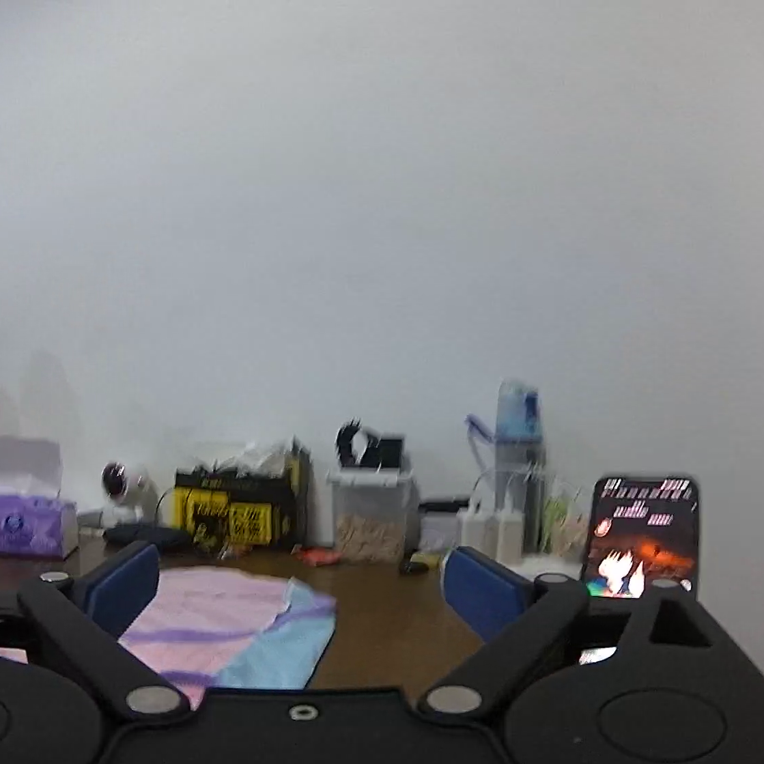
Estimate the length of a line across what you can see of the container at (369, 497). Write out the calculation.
Actual size ≈ 10.1 cm
Opposite edges: (333, 514), (408, 517)
Size in pixels = √((408 - 333)² + (517 - 514)²) = 75 px
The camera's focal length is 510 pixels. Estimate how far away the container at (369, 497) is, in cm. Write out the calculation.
Depth = focal length × actual size / size in pixels = 510 × 10.1 / 75 = 68.7 cm
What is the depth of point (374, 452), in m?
0.675
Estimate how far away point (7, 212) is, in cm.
95.8
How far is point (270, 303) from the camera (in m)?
0.801
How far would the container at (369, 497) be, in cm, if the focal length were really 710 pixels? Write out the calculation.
Depth = focal length × actual size / size in pixels = 710 × 10.1 / 75 = 95.6 cm
